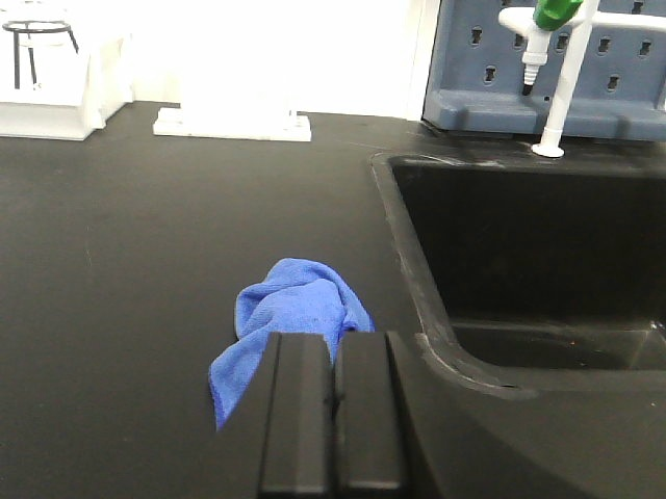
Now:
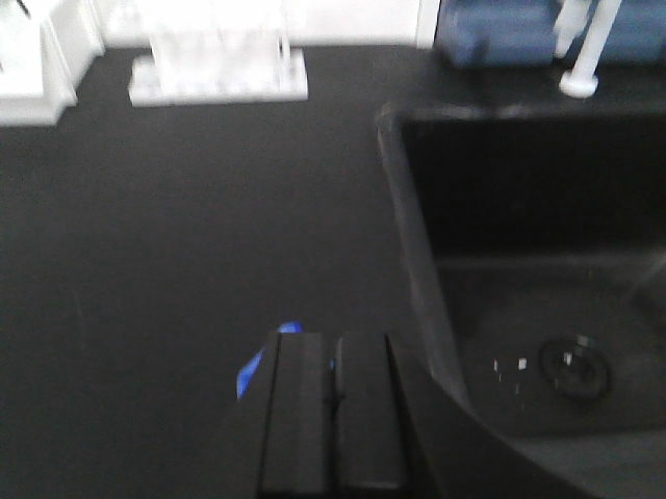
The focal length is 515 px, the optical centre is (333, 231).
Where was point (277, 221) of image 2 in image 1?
[279, 212]
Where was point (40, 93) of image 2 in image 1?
[77, 105]
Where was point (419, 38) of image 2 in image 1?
[409, 116]
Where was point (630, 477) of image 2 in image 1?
[615, 400]
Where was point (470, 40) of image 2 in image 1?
[453, 109]
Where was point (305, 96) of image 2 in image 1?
[308, 140]
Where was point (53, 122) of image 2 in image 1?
[81, 138]
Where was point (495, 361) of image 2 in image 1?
hidden
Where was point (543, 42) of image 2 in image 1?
[515, 113]
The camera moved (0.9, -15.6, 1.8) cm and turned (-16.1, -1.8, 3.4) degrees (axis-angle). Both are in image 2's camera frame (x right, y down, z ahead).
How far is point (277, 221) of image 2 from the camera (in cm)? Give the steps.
In image 1: (279, 212)
Lens distortion: small
With the camera's turn undone = (279, 212) rotated by (16.1, 1.8, -3.4) degrees = (288, 65)
Disparity in y = 65 - 221 = -156 px
Pixels from centre = 65 - 231 = -166 px
Depth = (focal length * move down - pixels from centre * move ahead) / disparity = (515 * (-15.6) - (-166) * 1.8) / (-156) = (-8034 - (-298.8)) / (-156) = -7735.2 / (-156) = 49.6 cm
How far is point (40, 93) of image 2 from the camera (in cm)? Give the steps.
In image 1: (77, 105)
Lens distortion: small
With the camera's turn undone = (77, 105) rotated by (16.1, 1.8, -3.4) degrees = (57, -43)
Disparity in y = -43 - 93 = -136 px
Pixels from centre = -43 - 231 = -274 px
Depth = (focal length * move down - pixels from centre * move ahead) / disparity = (515 * (-15.6) - (-274) * 1.8) / (-136) = (-8034 - (-493.2)) / (-136) = -7540.8 / (-136) = 55.4 cm
